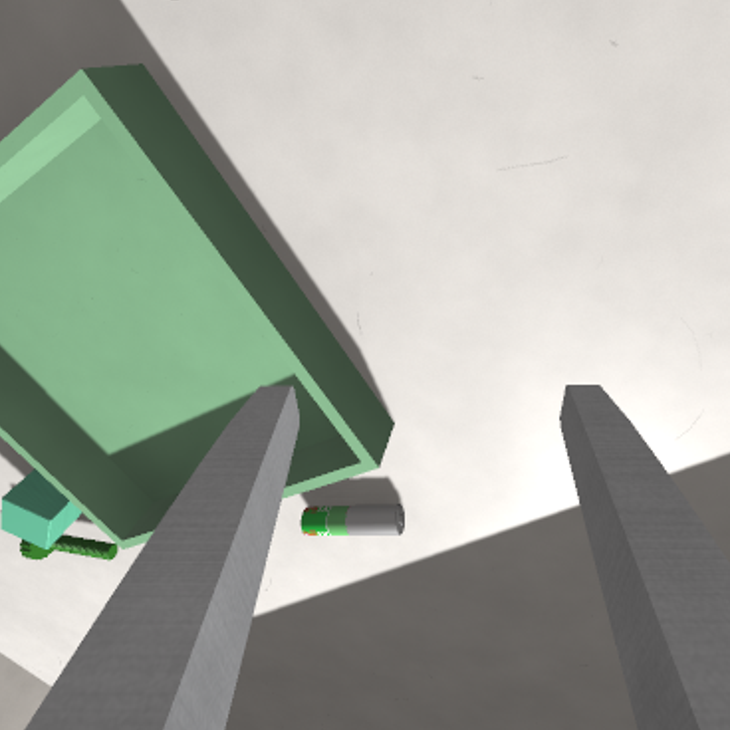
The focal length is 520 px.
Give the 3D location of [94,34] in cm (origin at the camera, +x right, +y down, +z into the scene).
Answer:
(-11.5, -14.3, 23.1)

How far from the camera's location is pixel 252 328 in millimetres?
291

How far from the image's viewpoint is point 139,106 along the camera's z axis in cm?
22.1

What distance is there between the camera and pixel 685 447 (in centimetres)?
26.1

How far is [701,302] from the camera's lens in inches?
8.57

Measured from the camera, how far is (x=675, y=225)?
0.203 m

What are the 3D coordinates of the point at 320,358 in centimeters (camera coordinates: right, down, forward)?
(-2.1, -0.5, 26.6)

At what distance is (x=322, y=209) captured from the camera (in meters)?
0.245

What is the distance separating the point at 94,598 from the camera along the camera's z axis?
1.671ft

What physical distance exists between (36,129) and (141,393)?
16.4 centimetres

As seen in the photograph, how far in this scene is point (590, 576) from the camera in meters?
0.332

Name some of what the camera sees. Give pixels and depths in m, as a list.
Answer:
- battery (354, 520): 0.337 m
- tray (118, 308): 0.309 m
- bolt (70, 546): 0.433 m
